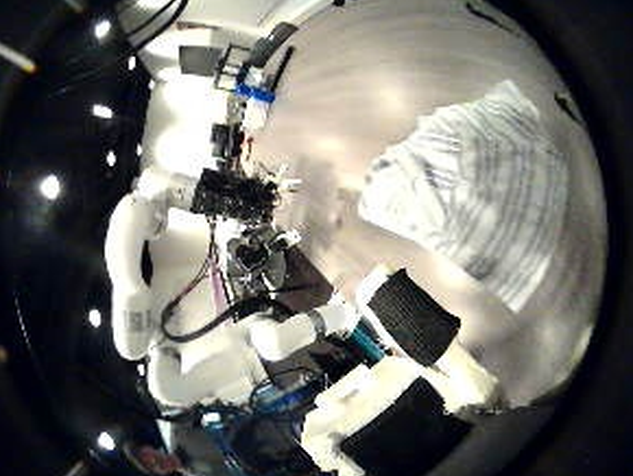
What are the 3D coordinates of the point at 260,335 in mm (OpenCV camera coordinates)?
(-139, 250, 369)

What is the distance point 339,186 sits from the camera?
0.443m

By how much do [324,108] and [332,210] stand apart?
35.7cm

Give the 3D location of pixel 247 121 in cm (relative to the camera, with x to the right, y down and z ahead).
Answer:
(-41.0, -71.7, 81.8)

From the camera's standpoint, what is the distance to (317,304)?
1816 mm

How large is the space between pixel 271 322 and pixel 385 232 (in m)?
0.366

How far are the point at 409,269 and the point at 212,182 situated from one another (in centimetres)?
40.5

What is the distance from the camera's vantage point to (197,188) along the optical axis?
228mm

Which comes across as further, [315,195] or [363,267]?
[315,195]

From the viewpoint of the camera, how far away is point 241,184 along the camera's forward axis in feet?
0.865

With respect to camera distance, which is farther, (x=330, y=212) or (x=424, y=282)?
(x=330, y=212)

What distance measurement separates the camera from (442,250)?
224 mm

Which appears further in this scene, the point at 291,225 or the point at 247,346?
the point at 291,225

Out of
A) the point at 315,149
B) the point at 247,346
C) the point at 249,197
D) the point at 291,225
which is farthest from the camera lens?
the point at 291,225

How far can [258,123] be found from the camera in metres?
0.811

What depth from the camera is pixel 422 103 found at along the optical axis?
0.792ft

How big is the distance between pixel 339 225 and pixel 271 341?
0.348m

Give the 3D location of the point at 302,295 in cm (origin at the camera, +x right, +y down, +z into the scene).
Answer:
(-17.6, 74.5, 204.5)

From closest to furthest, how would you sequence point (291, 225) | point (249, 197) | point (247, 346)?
1. point (249, 197)
2. point (247, 346)
3. point (291, 225)

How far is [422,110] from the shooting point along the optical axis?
0.805ft

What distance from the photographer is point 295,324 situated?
1.376ft

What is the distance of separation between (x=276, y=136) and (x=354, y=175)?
0.572m

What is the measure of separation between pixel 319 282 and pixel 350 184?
58.85 inches
